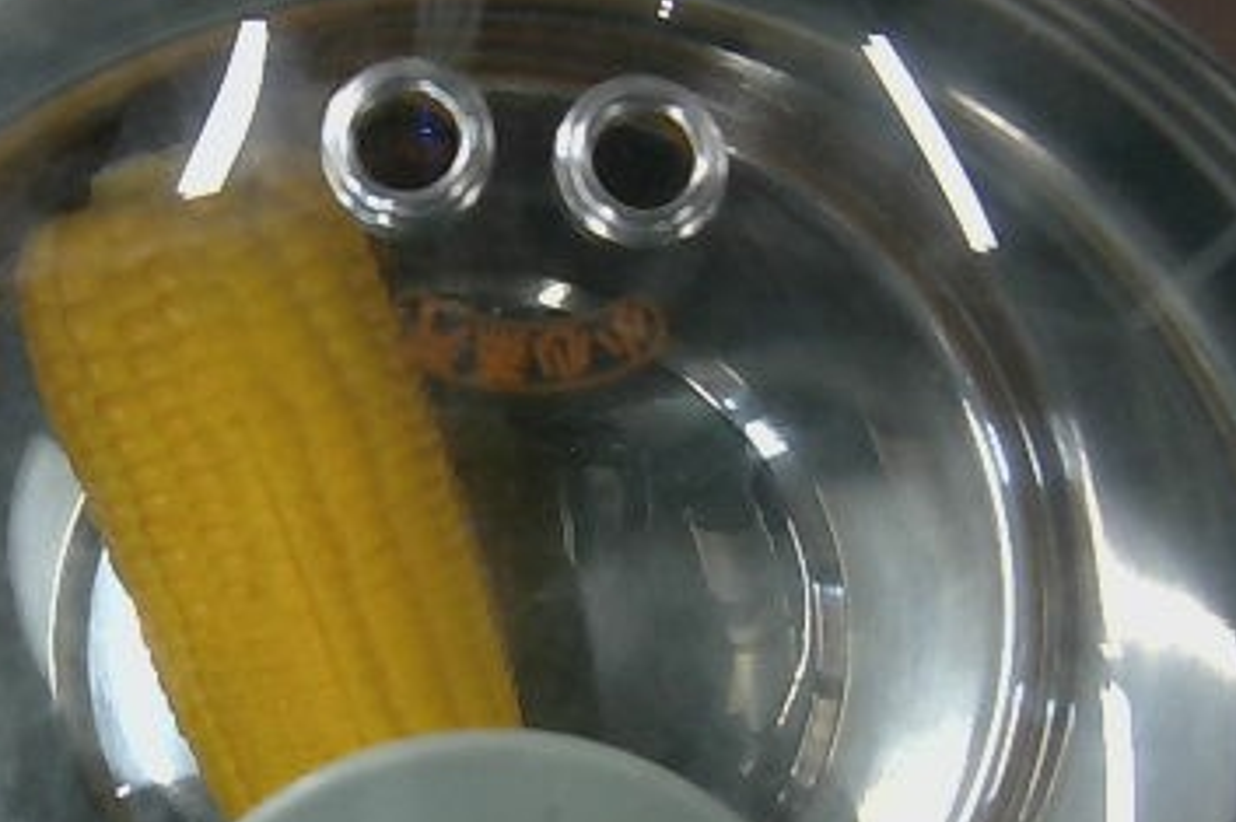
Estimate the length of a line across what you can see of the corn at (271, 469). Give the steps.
Physical size ≈ 4.9 cm
Opposite edges: (102, 534), (430, 410)
Size in pixels = √((430 − 102)² + (534 − 410)²) = 351 px
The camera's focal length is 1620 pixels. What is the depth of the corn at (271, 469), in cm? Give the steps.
Distance from the camera = focal length × physical size / size in pixels = 1620 × 4.9 / 351 = 22.6 cm
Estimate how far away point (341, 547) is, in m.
0.218
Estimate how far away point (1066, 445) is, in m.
0.227
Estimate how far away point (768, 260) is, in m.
0.238
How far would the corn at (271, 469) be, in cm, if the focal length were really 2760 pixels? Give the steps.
Distance from the camera = focal length × physical size / size in pixels = 2760 × 4.9 / 351 = 38.5 cm
